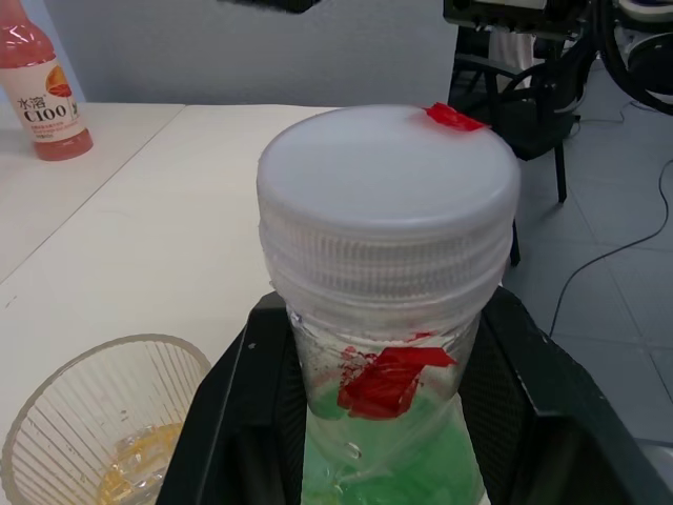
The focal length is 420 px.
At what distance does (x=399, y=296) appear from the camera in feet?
0.176

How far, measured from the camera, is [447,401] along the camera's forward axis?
0.076 metres

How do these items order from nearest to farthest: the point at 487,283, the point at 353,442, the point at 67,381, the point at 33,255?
the point at 487,283
the point at 353,442
the point at 67,381
the point at 33,255

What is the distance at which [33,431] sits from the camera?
0.144 meters

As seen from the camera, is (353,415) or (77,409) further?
(77,409)

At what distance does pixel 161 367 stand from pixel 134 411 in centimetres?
2.4

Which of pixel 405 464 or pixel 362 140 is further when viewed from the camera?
pixel 405 464

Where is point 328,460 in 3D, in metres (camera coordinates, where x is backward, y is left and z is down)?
(-0.088, 0.002, 0.045)

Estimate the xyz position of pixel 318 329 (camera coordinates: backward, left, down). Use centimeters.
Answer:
(-6.1, 0.3, 1.1)

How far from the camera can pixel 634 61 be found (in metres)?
0.262

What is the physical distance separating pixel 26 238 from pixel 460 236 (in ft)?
1.443

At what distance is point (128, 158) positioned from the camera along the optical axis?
491 millimetres

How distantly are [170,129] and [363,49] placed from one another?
29.9cm

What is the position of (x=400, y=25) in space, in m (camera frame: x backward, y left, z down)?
(-0.582, -0.091, -0.321)

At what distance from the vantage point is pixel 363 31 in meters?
0.592

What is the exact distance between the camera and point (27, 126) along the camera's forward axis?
1.517 ft

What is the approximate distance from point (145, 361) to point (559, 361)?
161 mm

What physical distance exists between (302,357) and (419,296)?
0.084ft

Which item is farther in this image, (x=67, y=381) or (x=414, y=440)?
(x=67, y=381)

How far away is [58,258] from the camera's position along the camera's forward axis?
1.156 ft

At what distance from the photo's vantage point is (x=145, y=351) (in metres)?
0.171

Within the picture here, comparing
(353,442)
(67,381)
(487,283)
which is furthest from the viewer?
(67,381)

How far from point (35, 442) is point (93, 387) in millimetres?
26
